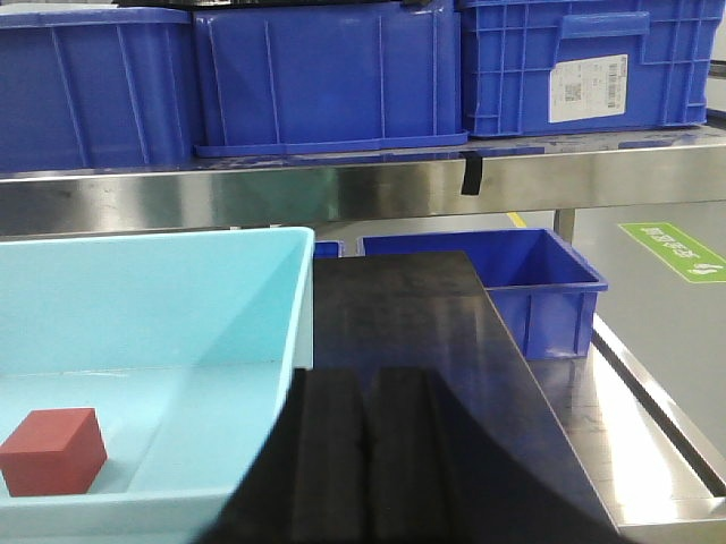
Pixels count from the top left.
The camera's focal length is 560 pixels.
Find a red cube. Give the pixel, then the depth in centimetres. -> <52, 452>, 27.2 cm
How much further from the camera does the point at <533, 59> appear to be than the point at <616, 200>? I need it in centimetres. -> The point at <533, 59> sits 13.7 cm further back.
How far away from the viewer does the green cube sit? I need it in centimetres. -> I can't find the green cube in this picture.
